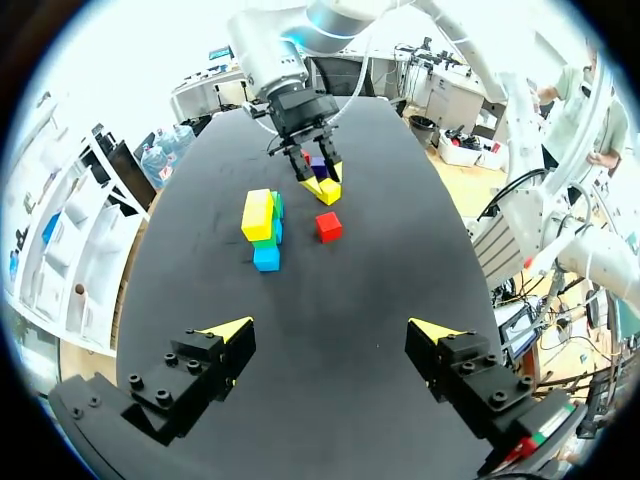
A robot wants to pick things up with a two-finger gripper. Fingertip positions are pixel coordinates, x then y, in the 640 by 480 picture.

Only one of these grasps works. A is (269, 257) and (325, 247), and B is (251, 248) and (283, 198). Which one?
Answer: B

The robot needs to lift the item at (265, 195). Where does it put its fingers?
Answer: [[239, 216], [290, 222]]

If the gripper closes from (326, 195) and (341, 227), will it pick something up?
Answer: No

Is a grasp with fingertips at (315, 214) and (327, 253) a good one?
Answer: Yes

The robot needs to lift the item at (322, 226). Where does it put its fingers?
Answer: [[312, 235], [343, 226]]

